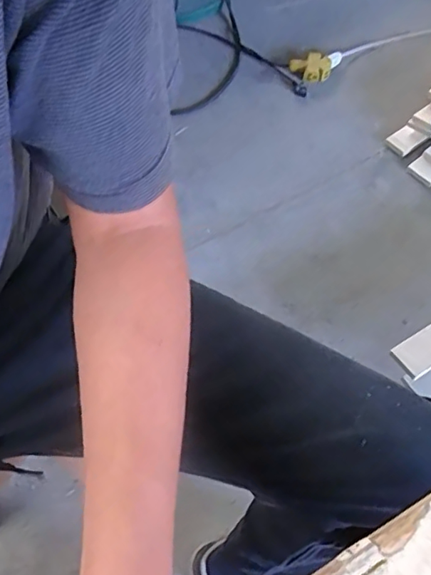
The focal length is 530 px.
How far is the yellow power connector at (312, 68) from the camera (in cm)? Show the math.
Opposite edges: (288, 66), (331, 66)
True size ≈ 12.4 cm
Size in pixels = 331 − 288 = 43 px
Distance = focal length × true size / size in pixels = 530 × 12.4 / 43 = 152.8 cm
